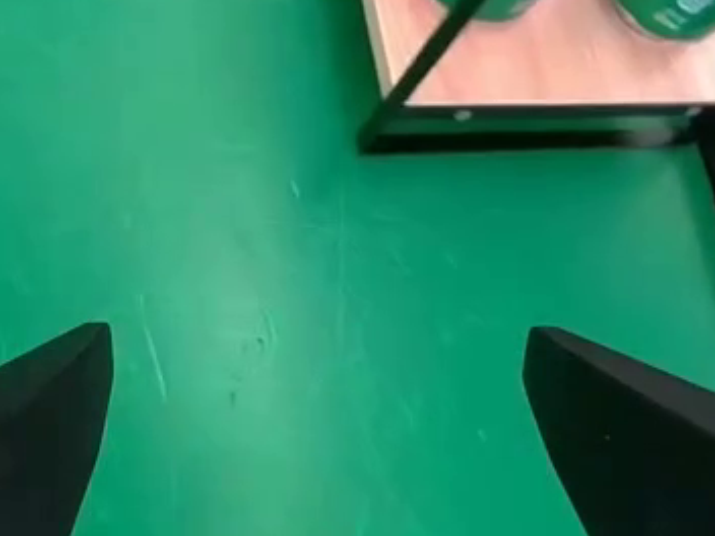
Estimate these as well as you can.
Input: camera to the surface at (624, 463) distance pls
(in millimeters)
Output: About 88 millimeters from the camera.
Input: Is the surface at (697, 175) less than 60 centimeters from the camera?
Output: Yes
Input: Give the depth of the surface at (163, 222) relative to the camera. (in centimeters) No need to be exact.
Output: I'd say 28 centimeters.
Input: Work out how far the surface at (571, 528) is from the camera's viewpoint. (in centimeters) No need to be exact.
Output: Looks like 31 centimeters.
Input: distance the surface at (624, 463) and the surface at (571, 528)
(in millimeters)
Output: It comes to 252 millimeters.
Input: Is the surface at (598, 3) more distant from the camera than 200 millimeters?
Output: Yes
